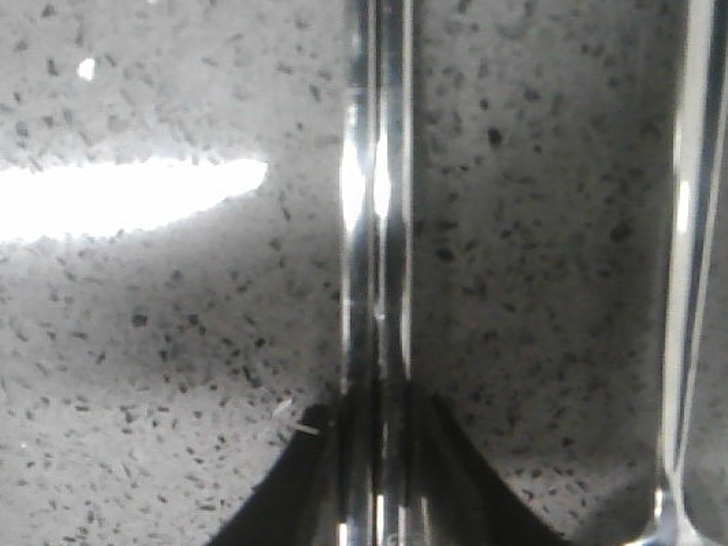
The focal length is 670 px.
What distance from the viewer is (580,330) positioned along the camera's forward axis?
11.9 cm

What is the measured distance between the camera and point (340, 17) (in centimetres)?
9.9

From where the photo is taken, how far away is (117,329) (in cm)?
11.6

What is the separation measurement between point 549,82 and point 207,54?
0.052 m

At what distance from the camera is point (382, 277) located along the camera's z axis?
11.4 cm

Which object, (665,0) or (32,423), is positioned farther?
(32,423)

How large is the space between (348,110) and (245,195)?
21 millimetres

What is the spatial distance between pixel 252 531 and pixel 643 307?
77 mm

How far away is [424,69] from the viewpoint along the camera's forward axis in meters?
0.102

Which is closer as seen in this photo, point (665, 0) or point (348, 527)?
point (665, 0)

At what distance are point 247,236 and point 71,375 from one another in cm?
4.1

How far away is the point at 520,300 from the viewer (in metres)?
0.116

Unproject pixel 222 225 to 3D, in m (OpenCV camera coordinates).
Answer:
(-0.023, -0.008, 0.110)

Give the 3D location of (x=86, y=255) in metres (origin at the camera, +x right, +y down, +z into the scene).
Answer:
(-0.046, -0.003, 0.111)

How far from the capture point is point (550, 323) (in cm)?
11.8

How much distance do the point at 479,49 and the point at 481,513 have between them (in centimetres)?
6.5

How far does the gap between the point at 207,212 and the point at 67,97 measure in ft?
0.086

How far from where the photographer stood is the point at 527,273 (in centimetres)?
11.4

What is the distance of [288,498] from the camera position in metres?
0.084

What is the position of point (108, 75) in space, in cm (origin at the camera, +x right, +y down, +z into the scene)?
(-3.8, -2.9, 10.1)

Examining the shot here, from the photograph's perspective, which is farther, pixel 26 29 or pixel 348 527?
pixel 348 527
